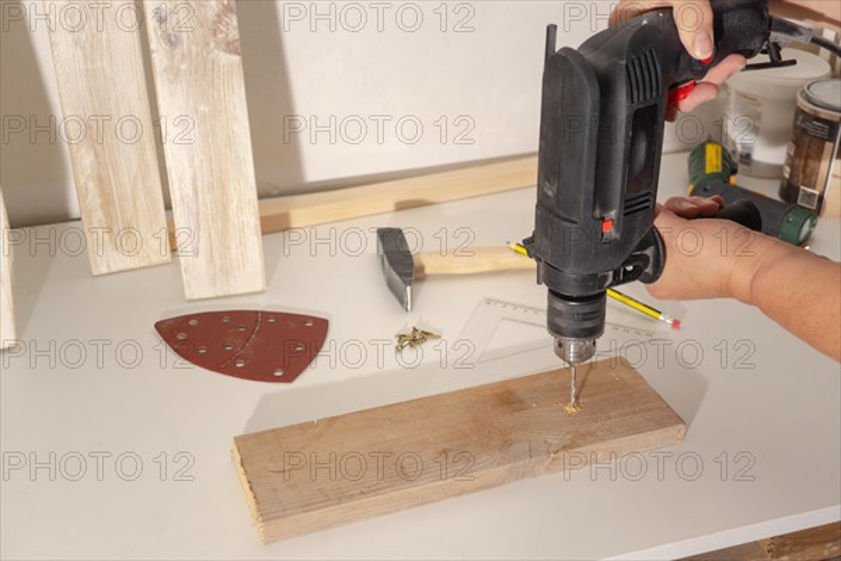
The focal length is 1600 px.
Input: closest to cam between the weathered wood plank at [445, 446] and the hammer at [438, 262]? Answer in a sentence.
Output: The weathered wood plank at [445, 446] and the hammer at [438, 262] differ in depth, and the closer of them is the weathered wood plank.
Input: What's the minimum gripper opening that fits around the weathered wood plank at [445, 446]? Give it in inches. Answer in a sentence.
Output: Measured across, the weathered wood plank at [445, 446] comes to 3.2 in.
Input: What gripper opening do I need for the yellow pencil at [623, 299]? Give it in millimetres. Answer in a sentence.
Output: The physical width of the yellow pencil at [623, 299] comes out to 8 mm.
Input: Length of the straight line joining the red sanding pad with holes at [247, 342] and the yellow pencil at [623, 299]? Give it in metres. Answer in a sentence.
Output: As the crow flies, the red sanding pad with holes at [247, 342] to the yellow pencil at [623, 299] is 0.352 m.
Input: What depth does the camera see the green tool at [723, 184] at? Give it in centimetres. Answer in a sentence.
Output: Along the camera's viewing axis, the green tool at [723, 184] is 163.5 cm out.
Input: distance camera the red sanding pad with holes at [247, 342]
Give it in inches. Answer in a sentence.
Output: The camera is separated from the red sanding pad with holes at [247, 342] by 57.2 in.
